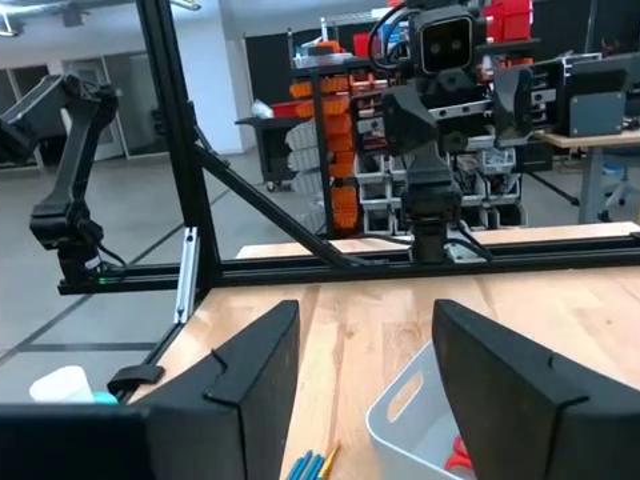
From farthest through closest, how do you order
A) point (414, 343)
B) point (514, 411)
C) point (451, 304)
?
point (414, 343) → point (451, 304) → point (514, 411)

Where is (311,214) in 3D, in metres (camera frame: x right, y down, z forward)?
(-0.056, -0.170, 2.843)

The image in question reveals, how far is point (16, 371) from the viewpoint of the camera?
2.006 m

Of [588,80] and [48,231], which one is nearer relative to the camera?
[48,231]

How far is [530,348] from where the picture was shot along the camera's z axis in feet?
0.248

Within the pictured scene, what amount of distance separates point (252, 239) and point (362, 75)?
1.429m

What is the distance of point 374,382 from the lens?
450mm

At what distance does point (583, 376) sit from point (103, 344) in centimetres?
242.2

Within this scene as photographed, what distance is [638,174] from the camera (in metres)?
3.258

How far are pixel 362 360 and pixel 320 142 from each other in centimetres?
220.6

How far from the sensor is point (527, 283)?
0.606 m

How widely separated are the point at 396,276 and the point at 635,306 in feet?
0.999

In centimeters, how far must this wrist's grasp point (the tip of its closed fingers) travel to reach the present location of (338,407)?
34.4

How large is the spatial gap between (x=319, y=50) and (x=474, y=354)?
8.096ft

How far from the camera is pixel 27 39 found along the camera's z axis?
186.09 inches

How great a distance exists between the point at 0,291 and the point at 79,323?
0.976 metres

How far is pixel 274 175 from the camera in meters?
3.801

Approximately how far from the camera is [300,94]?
2484 mm

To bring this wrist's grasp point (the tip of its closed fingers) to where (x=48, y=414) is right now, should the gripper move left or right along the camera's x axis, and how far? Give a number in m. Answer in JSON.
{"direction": "left", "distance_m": 0.034}

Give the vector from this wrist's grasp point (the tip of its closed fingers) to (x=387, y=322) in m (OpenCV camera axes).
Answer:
(0.075, 0.086, 0.446)

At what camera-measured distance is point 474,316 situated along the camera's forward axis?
0.092 metres

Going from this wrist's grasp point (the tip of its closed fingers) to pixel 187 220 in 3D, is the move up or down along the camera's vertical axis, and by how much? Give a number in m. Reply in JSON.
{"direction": "up", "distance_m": 0.049}

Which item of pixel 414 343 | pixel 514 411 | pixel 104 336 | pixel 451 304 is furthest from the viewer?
pixel 104 336

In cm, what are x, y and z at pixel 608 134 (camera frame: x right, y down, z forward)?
(130.7, -48.0, 193.8)

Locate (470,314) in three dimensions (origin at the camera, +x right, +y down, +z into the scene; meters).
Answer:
(0.033, 0.016, 0.094)

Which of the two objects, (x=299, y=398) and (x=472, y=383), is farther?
(x=299, y=398)

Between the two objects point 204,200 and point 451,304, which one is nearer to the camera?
point 451,304
